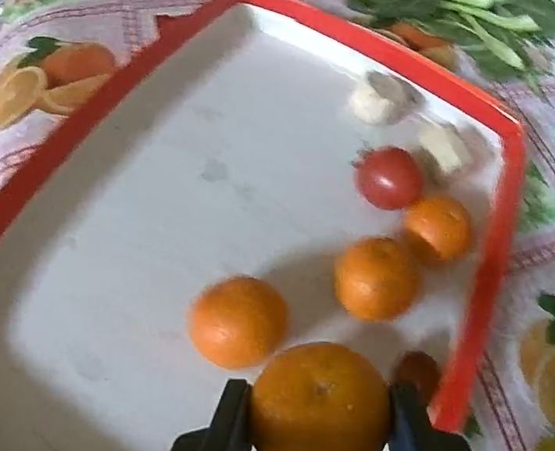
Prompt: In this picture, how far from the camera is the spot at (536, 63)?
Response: That's 33.8 centimeters.

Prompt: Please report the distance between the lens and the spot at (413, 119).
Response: The depth is 27.5 centimeters.

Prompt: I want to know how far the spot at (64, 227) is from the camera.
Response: 20.2 centimeters or so.

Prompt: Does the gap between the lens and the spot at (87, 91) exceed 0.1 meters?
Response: Yes

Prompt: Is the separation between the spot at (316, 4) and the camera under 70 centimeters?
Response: Yes

